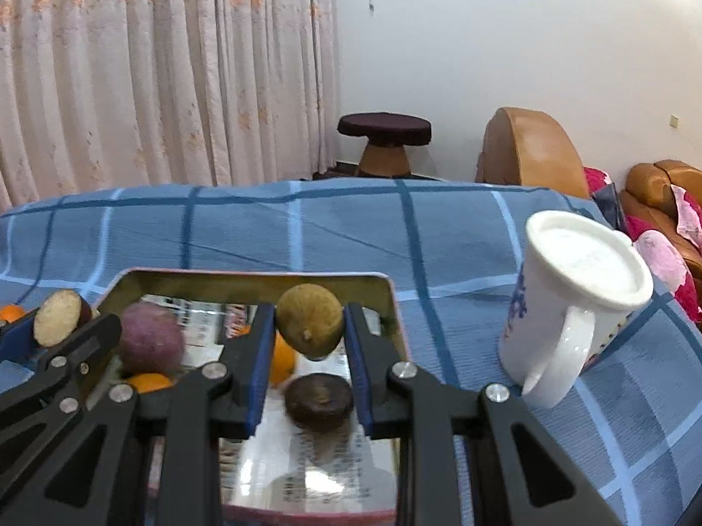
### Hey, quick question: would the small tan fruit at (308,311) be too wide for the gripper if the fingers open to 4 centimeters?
no

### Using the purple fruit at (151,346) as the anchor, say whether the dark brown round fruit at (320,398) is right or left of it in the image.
right

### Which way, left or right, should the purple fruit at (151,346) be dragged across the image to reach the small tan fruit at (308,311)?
right

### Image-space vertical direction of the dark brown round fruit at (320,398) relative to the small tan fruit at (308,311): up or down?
down

